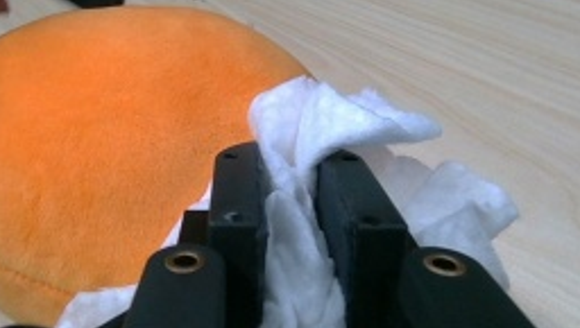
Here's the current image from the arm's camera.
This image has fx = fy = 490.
**Question:** what depth is the crumpled white tissue at x=345, y=118 at
Reply in plain English.
**Answer:** Around 10.3 cm.

**Question:** camera to the spot at pixel x=159, y=175 longer than camera to the spot at pixel x=363, y=259? Reply YES or NO.
**Answer:** YES

**Question:** If I'm looking through this camera, how far away is the spot at pixel x=411, y=265? Reply in plain English.
**Answer:** 6.9 cm, roughly.

**Question:** Looking from the camera, how much further away is the spot at pixel x=248, y=55 than the spot at pixel x=243, y=191? Reply in plain English.
**Answer:** Estimated 5.4 cm.

**Question:** If I'm looking through this camera, how far away is the spot at pixel x=365, y=175? Reply in plain English.
**Answer:** About 9.0 cm from the camera.

**Question:** What distance is the spot at pixel x=359, y=44 from the camera at? Reply in plain English.
**Answer:** 27.4 cm from the camera.

**Question:** How far would I have to move to get from the spot at pixel x=243, y=191 to the crumpled white tissue at x=345, y=118 in a straight line? Reply in plain English.
**Answer:** Looks like 3.1 cm.

